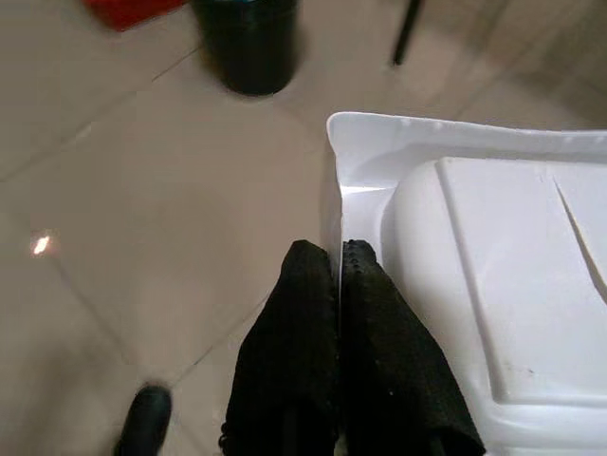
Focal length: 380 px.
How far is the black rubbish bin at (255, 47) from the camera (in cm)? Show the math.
Physical size ~ 18.7 cm
Opposite edges: (207, 47), (294, 47)
Apparent size = 294 - 207 = 87 px
Depth = focal length * physical size / apparent size = 380 * 18.7 / 87 = 81.7 cm
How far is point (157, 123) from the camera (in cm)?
85.7
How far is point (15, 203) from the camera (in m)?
0.810
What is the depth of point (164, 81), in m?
0.892
